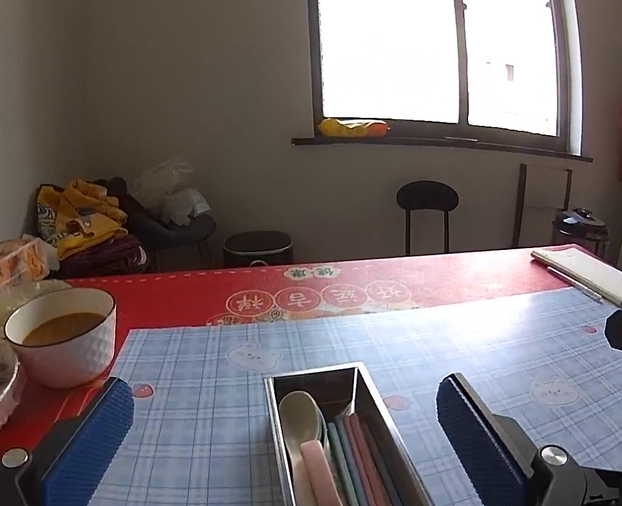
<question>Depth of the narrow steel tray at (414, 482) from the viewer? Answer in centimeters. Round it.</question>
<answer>22 cm</answer>
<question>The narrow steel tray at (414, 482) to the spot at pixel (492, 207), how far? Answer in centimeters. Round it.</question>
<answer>155 cm</answer>
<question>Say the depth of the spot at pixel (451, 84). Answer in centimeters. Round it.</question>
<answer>149 cm</answer>
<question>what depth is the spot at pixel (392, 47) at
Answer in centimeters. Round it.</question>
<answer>140 cm</answer>
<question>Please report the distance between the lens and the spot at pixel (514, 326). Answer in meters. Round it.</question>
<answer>0.48 m</answer>
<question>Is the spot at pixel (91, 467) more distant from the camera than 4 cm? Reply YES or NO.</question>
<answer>YES</answer>
